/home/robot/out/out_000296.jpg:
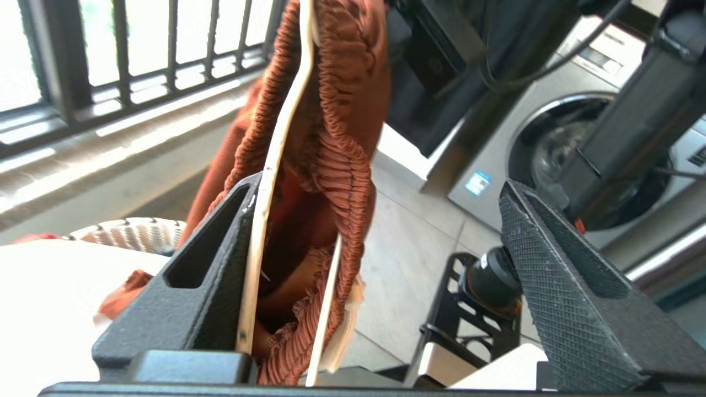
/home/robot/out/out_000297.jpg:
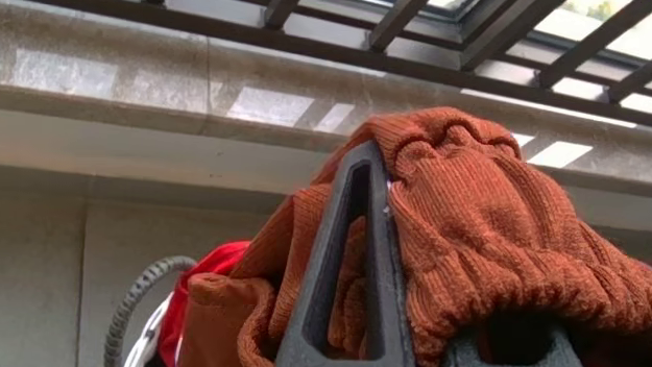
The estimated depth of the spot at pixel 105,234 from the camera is 987 millimeters.
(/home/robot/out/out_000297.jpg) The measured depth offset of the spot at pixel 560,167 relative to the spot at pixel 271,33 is 183 millimeters.
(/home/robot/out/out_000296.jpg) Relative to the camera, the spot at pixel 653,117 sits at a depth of 323 millimeters.
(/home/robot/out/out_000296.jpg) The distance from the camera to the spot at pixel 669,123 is 320 millimeters.
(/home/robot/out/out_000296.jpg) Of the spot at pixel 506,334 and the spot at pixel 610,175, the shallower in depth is the spot at pixel 610,175.
